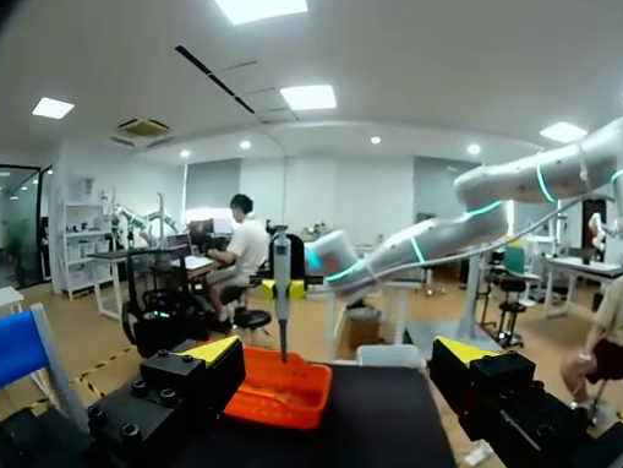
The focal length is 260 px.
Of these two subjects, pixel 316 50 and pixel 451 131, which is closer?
pixel 316 50

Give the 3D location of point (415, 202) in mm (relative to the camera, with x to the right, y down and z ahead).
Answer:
(2125, -658, 5023)

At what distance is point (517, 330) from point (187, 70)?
445.8 centimetres

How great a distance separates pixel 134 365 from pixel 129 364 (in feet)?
0.18

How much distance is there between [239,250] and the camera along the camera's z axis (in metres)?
2.43

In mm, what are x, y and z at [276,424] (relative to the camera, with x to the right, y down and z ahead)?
(-73, 343, 377)

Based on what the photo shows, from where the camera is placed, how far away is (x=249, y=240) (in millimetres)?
2484

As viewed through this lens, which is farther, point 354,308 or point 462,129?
point 462,129

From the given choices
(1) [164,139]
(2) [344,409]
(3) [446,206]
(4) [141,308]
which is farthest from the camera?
(3) [446,206]

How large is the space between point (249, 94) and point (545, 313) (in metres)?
4.68

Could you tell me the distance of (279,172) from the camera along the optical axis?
5462 mm

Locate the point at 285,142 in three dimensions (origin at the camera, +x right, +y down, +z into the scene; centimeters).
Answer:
(-49.1, -167.2, 456.4)

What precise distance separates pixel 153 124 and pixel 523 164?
4282mm

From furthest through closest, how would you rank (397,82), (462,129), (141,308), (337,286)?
(462,129) > (397,82) > (141,308) > (337,286)

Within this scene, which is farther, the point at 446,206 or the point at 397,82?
the point at 446,206

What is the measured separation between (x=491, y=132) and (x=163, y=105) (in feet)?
15.53

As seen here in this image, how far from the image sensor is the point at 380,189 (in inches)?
199.90

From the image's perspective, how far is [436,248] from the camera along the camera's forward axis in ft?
1.81

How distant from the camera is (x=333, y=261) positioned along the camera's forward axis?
62.4 cm

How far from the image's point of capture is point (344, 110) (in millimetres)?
3296

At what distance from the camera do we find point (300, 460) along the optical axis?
296mm

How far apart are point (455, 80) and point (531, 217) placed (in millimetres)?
4377

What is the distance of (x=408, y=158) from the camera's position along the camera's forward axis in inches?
195.43
